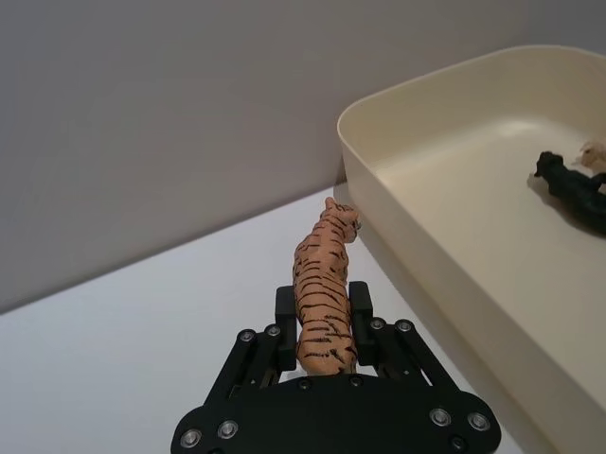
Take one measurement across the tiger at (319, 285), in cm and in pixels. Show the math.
True span ≈ 2.4 cm
Endpoints: (292, 285), (345, 286)
Apparent span = √((345 − 292)² + (286 − 285)²) = 53 px
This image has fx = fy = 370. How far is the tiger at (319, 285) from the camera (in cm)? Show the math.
Distance from the camera = focal length × true span / apparent span = 370 × 2.4 / 53 = 16.8 cm
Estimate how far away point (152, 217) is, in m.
0.32
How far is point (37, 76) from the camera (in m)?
0.23
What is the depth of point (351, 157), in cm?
28.5
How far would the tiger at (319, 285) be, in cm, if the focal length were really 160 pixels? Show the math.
Distance from the camera = focal length × true span / apparent span = 160 × 2.4 / 53 = 7.2 cm
